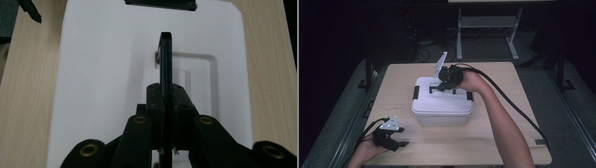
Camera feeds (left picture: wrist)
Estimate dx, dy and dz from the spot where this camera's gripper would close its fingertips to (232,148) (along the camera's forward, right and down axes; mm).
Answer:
(-60, 20, 16)

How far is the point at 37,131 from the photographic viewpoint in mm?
251

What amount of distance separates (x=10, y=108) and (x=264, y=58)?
1.693ft

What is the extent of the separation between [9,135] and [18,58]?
0.427ft

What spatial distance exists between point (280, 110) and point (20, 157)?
0.499 m

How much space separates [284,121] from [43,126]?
46.9 cm

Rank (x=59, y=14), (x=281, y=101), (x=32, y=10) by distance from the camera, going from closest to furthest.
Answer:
(x=32, y=10) → (x=59, y=14) → (x=281, y=101)

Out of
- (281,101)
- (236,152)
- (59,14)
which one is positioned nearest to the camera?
(236,152)

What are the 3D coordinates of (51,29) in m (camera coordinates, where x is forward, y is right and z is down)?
(0.289, -0.185, -0.104)

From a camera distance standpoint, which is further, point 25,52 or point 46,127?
point 25,52

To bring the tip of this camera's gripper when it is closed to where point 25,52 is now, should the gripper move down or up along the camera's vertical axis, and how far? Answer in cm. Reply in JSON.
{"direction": "up", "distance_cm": 6.4}

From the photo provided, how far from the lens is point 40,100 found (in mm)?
261

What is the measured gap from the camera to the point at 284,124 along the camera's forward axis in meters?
0.320

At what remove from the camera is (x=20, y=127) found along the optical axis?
0.814 feet

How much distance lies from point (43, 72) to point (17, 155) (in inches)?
5.45

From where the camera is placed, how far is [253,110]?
0.315 metres

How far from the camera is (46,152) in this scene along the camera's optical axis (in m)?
0.246

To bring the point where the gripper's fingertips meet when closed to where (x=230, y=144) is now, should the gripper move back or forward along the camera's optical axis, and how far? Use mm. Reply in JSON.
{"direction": "back", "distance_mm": 58}

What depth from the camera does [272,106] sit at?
32.4 centimetres

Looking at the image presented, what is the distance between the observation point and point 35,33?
0.931 feet

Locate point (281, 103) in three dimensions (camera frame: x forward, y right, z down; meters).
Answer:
(0.329, 0.290, 0.042)

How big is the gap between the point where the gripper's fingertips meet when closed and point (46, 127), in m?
0.239

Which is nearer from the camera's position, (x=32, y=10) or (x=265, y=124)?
(x=32, y=10)

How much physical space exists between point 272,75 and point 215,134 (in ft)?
1.245

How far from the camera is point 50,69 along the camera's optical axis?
0.898ft

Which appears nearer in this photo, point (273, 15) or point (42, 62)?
point (42, 62)

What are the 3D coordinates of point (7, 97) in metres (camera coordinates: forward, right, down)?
(0.254, -0.237, 0.023)
